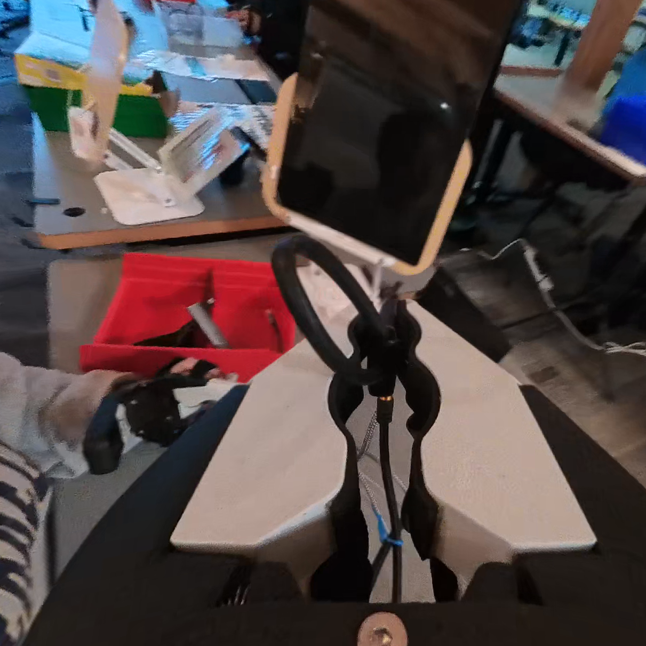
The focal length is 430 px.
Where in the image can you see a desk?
(115, 231)

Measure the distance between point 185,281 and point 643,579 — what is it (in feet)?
2.678

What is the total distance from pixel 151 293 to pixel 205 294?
0.096 meters

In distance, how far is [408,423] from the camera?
665mm

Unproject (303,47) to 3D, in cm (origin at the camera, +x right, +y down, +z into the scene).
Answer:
(-2.2, -41.9, 69.1)

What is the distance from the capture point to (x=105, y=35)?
0.802 m

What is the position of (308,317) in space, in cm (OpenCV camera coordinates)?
(-0.2, -0.1, 9.8)

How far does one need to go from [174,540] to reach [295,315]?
0.161 feet

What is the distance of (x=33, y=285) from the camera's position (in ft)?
6.385

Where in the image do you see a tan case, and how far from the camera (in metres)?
(449, 208), 0.651 metres

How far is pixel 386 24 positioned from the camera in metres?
0.620

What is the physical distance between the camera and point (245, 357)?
655 millimetres

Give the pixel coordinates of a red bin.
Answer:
[185,312]

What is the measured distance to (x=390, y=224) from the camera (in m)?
0.709

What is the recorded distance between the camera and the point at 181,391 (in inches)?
20.69

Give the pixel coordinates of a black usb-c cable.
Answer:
[387,467]

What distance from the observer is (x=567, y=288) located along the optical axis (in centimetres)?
212.8
